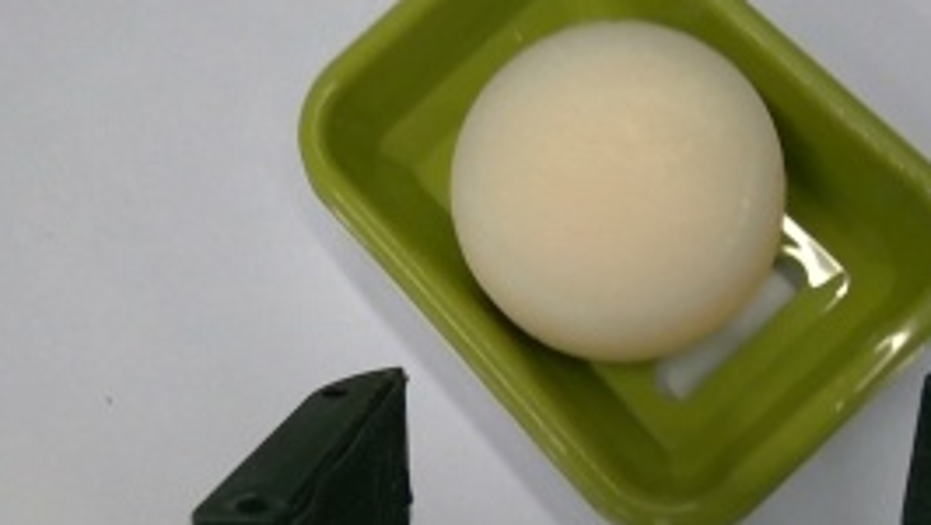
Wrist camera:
Can you measure the green dish at [894, 204] to the soap at [617, 187]? Use a full sentence. The distance from the green dish to the soap is 5.9cm.
What depth would a depth sensor at the camera report for the green dish? Use a full sentence. By my estimate, the green dish is 15.5cm from the camera.
Check whether the width of the soap is under 5cm. no
